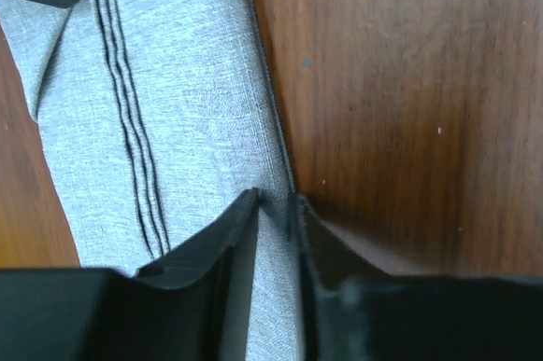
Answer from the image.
Looking at the gripper, is the grey cloth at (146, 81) off to its left or its right?
A. left
B. right
A
How far does the hand have to reach forward to get level with the grey cloth?
A. 4.8 cm
B. 9.6 cm
A
